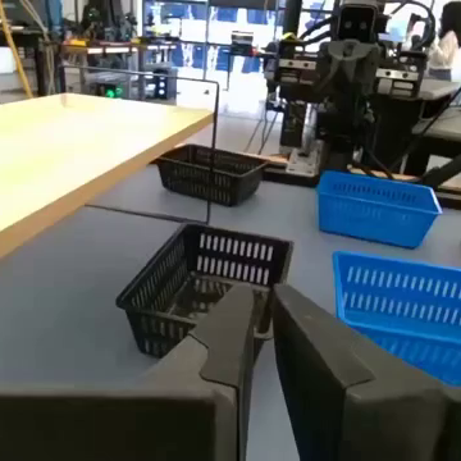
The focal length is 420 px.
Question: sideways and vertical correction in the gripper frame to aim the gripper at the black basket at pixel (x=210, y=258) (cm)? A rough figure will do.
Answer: 2 centimeters to the left / 11 centimeters down

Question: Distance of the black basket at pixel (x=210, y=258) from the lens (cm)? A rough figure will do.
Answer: Approximately 42 centimeters

